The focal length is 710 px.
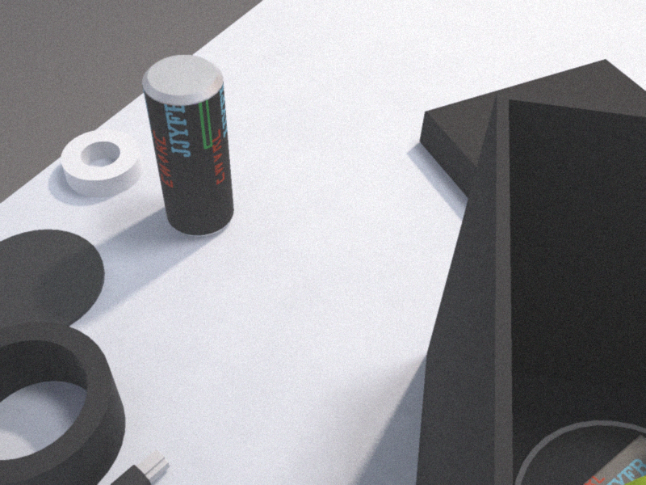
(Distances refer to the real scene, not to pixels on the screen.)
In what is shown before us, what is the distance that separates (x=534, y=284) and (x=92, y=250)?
0.321 meters

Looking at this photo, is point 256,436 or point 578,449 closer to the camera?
point 578,449

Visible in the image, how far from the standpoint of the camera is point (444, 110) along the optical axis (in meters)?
0.611

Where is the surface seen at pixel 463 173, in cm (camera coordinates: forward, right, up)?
(58.5, 11.6, 5.7)

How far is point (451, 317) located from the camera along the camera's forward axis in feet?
1.212

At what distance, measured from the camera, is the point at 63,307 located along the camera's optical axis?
0.498 m

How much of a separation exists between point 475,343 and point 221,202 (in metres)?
0.298

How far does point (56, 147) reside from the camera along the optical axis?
1639mm

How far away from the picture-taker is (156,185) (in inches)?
23.13

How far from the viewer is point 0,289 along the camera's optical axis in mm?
506

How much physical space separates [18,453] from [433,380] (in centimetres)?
25.4

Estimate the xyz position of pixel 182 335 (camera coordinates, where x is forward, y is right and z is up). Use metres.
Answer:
(0.491, -0.097, -0.064)

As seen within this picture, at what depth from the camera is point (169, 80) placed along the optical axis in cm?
46.2

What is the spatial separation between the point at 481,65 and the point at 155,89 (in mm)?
385

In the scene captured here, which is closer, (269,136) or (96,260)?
(96,260)

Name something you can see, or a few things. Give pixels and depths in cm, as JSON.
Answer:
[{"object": "can", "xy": [190, 142], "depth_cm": 47.7}]

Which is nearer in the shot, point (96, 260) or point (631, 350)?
point (631, 350)

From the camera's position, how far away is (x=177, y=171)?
0.497m
